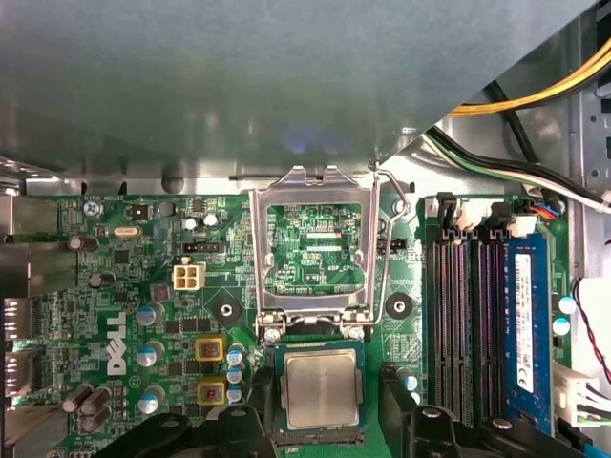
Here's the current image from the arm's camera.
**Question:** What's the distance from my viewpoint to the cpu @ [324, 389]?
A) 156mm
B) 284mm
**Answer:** A) 156mm

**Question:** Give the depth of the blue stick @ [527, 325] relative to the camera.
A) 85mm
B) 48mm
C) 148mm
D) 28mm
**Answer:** C) 148mm

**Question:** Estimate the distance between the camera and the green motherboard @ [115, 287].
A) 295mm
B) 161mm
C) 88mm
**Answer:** B) 161mm

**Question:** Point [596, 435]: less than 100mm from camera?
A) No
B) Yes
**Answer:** A) No

